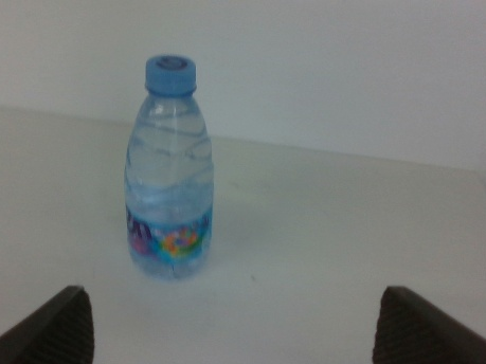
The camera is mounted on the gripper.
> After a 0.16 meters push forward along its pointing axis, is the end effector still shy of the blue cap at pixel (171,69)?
yes
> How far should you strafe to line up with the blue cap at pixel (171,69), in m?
0.03 meters to the left, more or less.
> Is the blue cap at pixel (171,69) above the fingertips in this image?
Yes.
